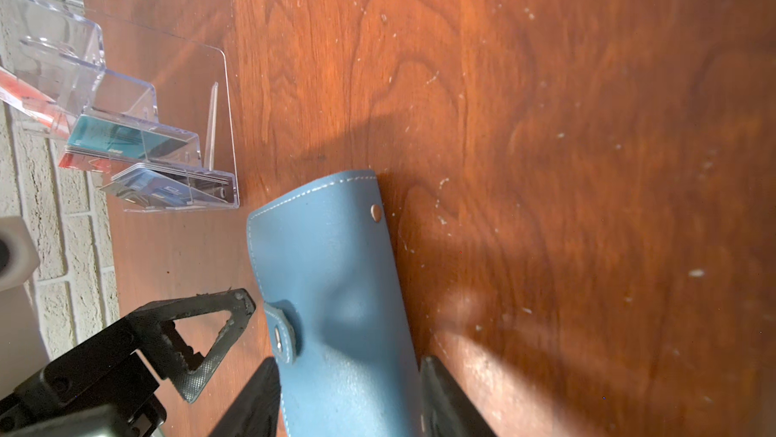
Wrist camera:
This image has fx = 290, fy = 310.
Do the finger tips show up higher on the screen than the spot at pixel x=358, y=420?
Yep
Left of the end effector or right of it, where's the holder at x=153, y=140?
left
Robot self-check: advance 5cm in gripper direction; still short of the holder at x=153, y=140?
Yep
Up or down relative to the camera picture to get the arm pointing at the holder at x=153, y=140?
up
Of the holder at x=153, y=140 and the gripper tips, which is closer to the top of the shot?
The holder at x=153, y=140
